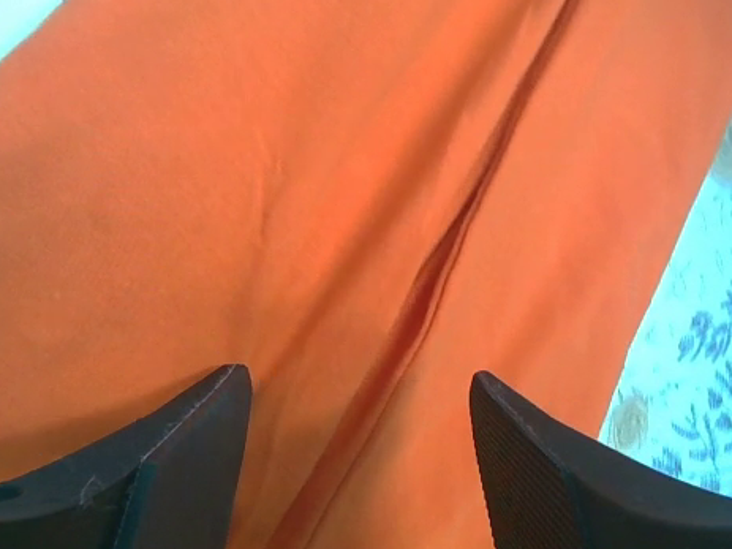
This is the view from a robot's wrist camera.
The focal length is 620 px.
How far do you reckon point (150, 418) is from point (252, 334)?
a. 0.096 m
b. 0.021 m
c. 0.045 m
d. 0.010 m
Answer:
c. 0.045 m
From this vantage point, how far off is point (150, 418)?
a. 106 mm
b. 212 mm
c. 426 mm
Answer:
a. 106 mm
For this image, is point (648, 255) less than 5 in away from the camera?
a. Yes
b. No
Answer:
b. No
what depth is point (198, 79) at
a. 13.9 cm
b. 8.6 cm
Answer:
a. 13.9 cm
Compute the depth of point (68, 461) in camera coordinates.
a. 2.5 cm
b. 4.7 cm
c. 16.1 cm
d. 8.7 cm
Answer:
d. 8.7 cm
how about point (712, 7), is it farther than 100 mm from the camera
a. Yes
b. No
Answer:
a. Yes
